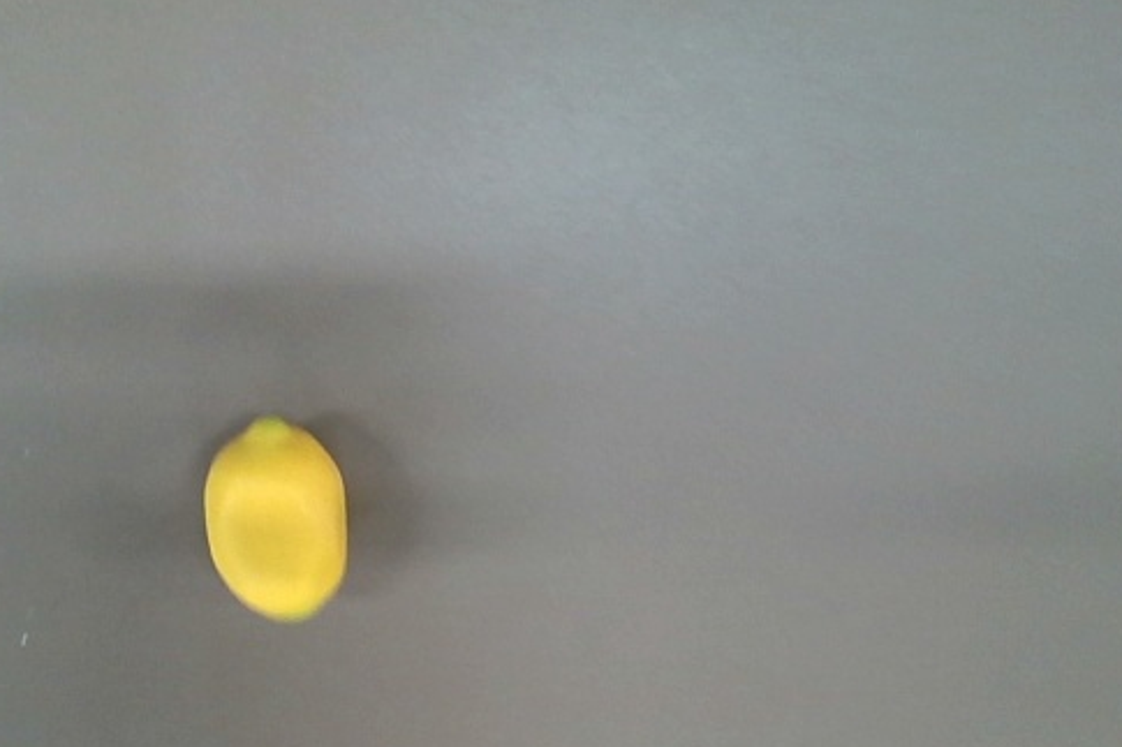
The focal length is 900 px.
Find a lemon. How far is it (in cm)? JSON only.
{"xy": [274, 486], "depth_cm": 37.4}
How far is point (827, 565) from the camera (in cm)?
44.2
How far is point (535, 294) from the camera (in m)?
0.401
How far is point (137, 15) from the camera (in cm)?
36.6
